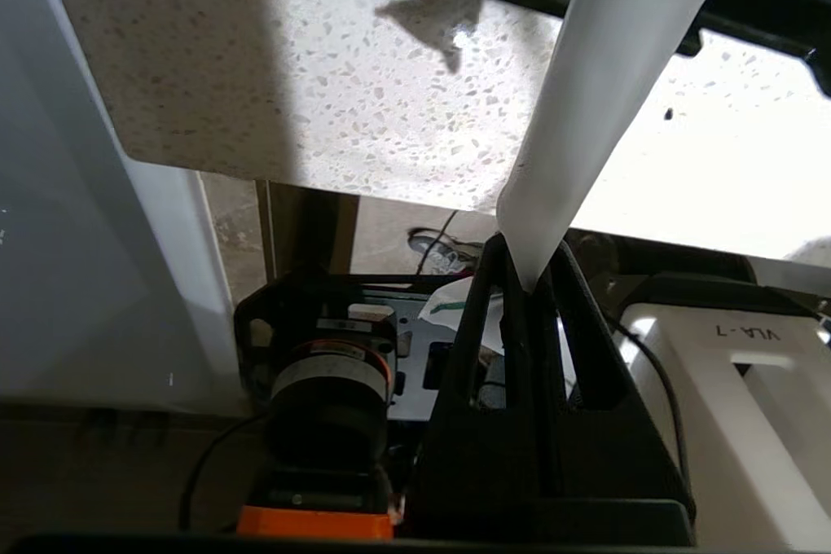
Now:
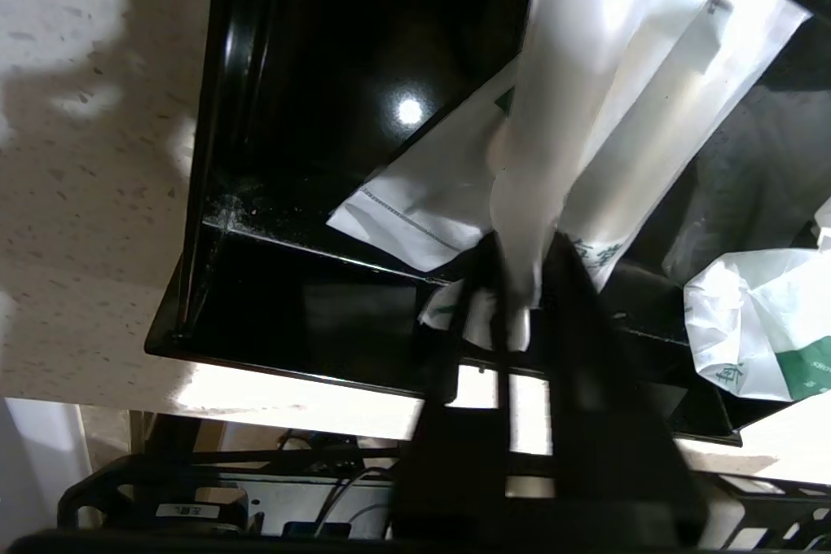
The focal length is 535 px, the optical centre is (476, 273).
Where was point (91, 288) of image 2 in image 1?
[264, 0]
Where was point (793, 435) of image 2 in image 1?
out of view
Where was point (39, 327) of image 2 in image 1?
[214, 66]
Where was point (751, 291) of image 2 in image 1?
out of view
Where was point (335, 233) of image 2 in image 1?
out of view
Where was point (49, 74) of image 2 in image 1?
out of view
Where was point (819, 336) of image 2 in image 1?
out of view
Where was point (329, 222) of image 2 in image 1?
out of view
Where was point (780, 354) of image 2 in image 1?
out of view
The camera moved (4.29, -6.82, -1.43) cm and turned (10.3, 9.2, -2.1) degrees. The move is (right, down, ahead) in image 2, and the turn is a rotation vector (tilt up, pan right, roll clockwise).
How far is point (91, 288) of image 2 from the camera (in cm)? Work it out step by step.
In image 1: (264, 0)
Lens distortion: small
With the camera's turn undone = (264, 0) rotated by (-10.3, -9.2, 2.1) degrees = (187, 88)
Shift in y = 88 - 288 = -200 px
Pixels from centre = 88 - 273 = -185 px
Depth = (focal length * move down - pixels from centre * move ahead) / shift = (535 * (-6.82) - (-185) * (-1.43)) / (-200) = (-3648.7 - 264.55) / (-200) = -3913.25 / (-200) = 19.6 cm
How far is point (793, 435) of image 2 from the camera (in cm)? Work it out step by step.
In image 1: out of view, so can't triangulate
Depth ~ 34.4 cm
